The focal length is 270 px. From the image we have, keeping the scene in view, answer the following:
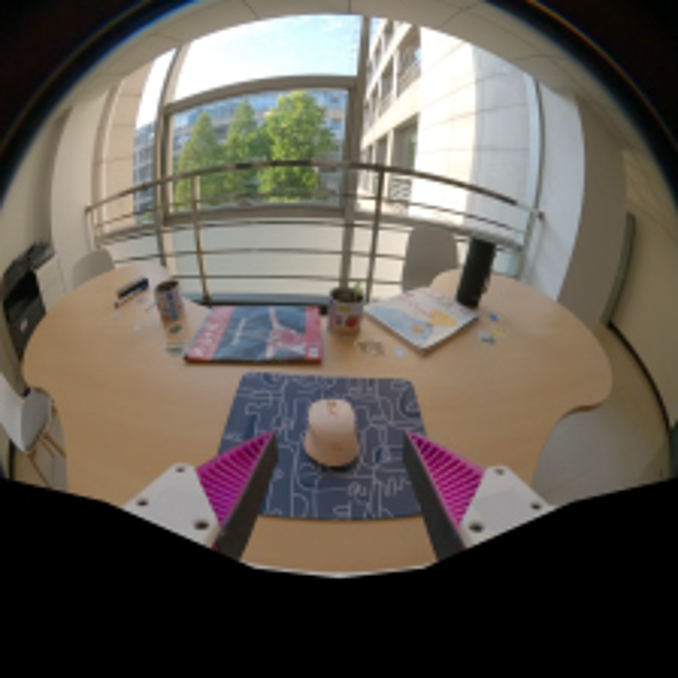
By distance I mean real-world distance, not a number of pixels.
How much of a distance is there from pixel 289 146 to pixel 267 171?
9.04 inches

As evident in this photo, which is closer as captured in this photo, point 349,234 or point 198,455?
point 198,455

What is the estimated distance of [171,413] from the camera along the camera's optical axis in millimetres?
361

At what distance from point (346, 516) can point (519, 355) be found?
21.96 inches

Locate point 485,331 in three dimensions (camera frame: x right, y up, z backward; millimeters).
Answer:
(392, 18, -634)

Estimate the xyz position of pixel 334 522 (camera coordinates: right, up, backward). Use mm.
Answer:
(-6, -221, -261)

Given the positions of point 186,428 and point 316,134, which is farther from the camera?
point 316,134

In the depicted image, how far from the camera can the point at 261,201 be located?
1637 millimetres

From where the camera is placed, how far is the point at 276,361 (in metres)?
0.488

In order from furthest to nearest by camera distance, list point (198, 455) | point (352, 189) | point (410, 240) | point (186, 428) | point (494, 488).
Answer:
1. point (352, 189)
2. point (410, 240)
3. point (186, 428)
4. point (198, 455)
5. point (494, 488)

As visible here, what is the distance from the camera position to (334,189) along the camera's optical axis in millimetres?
1611

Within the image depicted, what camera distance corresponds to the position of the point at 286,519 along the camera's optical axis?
259mm

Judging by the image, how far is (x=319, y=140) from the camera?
141.9 centimetres

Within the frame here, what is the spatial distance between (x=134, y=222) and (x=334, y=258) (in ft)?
6.067

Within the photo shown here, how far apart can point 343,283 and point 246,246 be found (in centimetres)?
78.6

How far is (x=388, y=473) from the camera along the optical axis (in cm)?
31.8

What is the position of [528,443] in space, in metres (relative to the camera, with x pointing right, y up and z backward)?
(0.332, -0.185, -0.347)

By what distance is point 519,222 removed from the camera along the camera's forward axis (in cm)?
172.3

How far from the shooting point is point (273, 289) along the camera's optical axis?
6.640ft

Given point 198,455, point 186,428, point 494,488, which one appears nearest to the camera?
point 494,488

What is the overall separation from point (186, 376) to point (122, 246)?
2.359 meters

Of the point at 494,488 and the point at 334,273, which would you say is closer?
the point at 494,488

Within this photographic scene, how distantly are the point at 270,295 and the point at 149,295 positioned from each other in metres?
1.371
